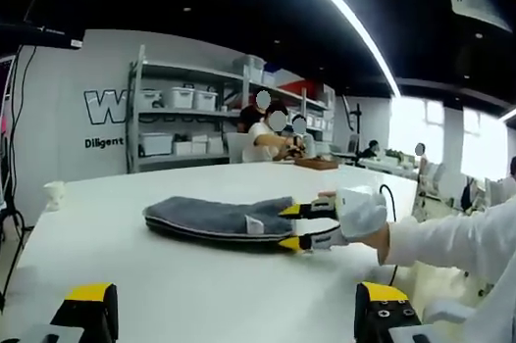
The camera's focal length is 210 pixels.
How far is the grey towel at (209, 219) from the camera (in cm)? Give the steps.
Real span ≈ 29.8 cm
Edges: (145, 219), (284, 219)
Span in the image = 284 - 145 = 139 px
Depth = focal length · real span / span in the image = 210 · 29.8 / 139 = 45.0 cm
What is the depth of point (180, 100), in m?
2.141
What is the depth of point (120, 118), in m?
2.304
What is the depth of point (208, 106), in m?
2.442
